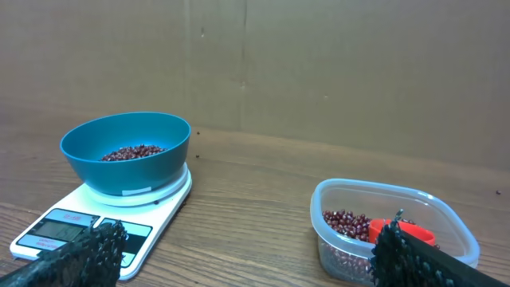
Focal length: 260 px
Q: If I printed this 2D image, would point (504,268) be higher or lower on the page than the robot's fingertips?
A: lower
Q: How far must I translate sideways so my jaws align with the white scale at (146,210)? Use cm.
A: left: 14.0 cm
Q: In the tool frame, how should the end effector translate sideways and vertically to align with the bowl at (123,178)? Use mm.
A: left: 156 mm, down: 96 mm
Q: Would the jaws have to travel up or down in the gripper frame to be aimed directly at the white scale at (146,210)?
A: down
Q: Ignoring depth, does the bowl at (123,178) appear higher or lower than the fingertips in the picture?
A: higher
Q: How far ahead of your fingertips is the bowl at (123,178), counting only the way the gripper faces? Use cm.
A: ~18.9 cm
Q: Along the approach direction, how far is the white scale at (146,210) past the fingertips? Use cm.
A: ~19.6 cm
